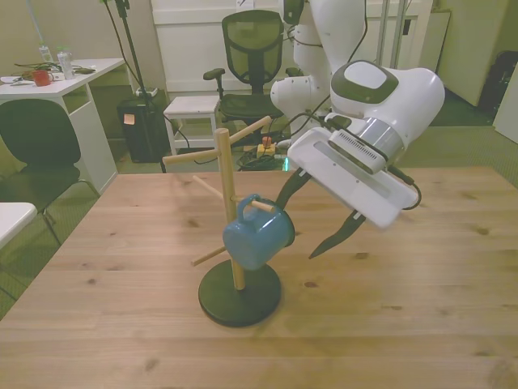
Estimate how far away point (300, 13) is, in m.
0.776
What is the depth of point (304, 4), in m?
0.761
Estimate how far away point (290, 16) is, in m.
0.790
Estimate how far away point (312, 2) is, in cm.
68.0
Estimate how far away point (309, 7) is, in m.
0.763
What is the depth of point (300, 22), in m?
0.808
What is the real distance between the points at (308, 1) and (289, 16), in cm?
6.1
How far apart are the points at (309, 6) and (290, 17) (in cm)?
5.3
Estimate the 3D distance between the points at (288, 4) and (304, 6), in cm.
4.0
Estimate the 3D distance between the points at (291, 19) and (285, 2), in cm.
4.1
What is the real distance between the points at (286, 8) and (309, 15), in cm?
5.9
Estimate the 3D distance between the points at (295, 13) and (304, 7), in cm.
2.4
